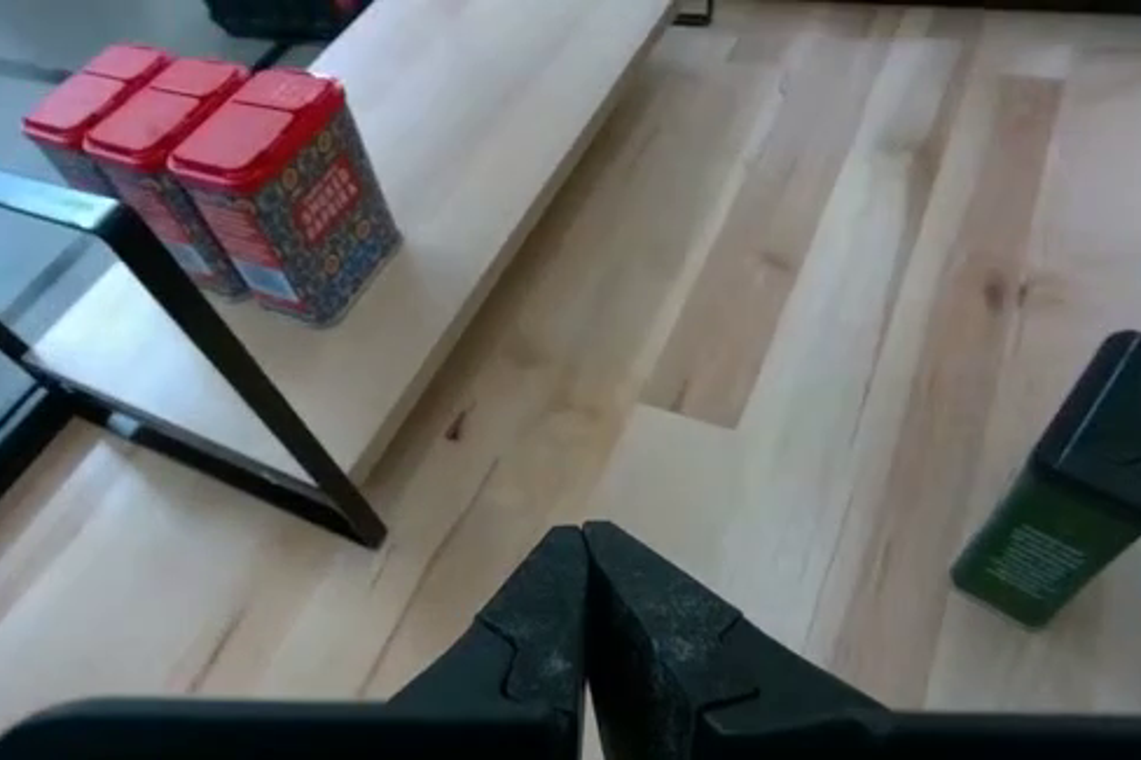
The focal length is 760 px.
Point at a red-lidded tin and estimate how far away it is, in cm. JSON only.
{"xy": [272, 167], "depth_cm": 27.3}
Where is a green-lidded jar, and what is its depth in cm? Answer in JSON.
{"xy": [1130, 433], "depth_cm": 19.6}
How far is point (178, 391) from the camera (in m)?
0.327
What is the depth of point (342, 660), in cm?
29.2
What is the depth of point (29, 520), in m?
0.363
